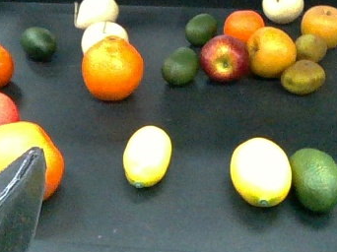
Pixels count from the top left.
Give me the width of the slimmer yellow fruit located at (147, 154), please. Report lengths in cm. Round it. Around 6 cm
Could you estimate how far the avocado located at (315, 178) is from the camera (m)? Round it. Around 0.44 m
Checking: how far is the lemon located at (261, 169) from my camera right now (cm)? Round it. Around 44 cm
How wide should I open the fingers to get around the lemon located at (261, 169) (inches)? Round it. Around 3 in
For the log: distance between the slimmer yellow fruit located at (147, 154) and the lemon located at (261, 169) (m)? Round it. Around 0.14 m
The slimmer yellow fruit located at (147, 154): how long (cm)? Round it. Around 8 cm
